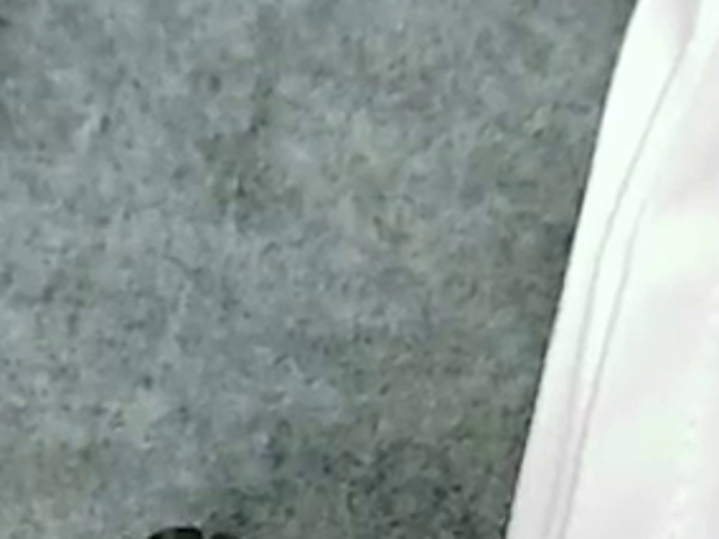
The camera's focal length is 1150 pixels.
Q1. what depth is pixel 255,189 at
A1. 129 mm.

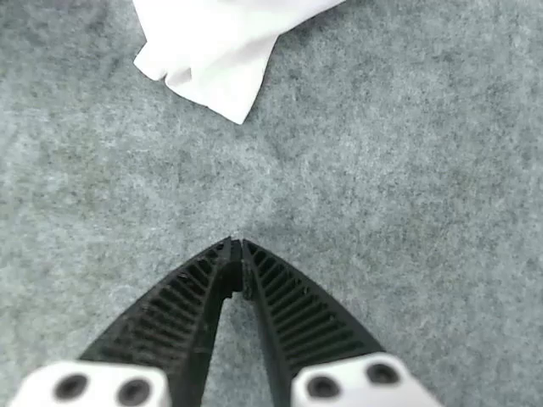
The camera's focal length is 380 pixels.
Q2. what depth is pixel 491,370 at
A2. 135 mm.

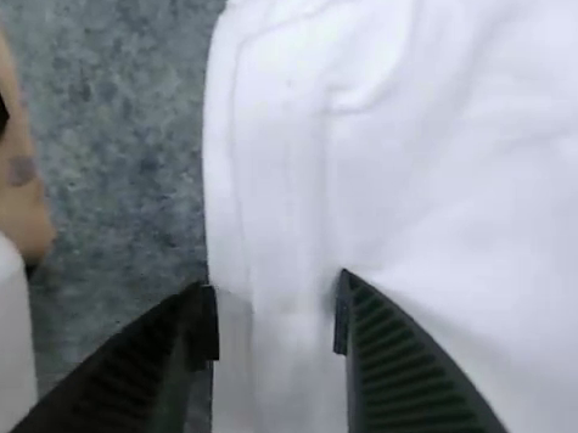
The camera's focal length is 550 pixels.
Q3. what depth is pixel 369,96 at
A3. 101 mm.

